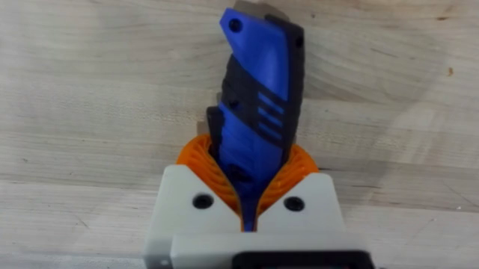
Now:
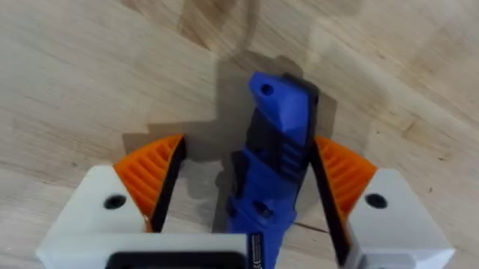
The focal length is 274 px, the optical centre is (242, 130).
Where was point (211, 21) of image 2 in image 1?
out of view
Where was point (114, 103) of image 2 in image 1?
[19, 87]
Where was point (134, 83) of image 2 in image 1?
[22, 61]
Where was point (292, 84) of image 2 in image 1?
moved
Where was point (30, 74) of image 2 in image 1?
out of view
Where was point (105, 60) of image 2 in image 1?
out of view
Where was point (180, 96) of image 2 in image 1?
[67, 59]
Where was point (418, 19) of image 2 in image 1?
out of view
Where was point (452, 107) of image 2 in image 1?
out of view
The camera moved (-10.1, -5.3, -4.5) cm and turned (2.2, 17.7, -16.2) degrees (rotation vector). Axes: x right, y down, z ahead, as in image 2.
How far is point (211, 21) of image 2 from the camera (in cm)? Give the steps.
In image 1: out of view, so can't triangulate
Depth ≈ 16.3 cm
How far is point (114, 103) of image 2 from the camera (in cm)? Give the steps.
In image 1: (19, 87)
Lens distortion: small
With the camera's turn undone = (19, 87) rotated by (-2.2, -17.7, 16.2) degrees = (-138, -15)
Disparity in x = -138 - 114 = -252 px
Pixels from centre = -138 - 242 = -380 px
Depth = (focal length × move right - pixels from centre × move ahead) / disparity = (274 × (-10.1) - (-380) × (-4.5)) / (-252) = (-2767.4 - 1710) / (-252) = -4477.4 / (-252) = 17.8 cm
